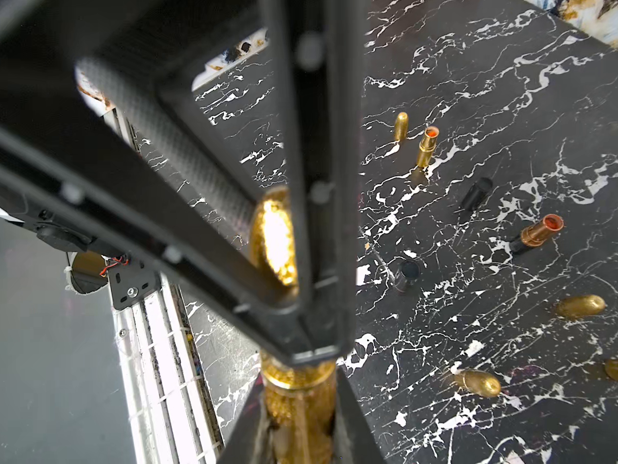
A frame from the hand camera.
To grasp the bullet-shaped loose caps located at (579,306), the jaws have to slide right.
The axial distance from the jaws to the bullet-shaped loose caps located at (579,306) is 141 millimeters.
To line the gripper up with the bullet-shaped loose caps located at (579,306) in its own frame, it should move 265 millimeters to the right and 95 millimeters down.
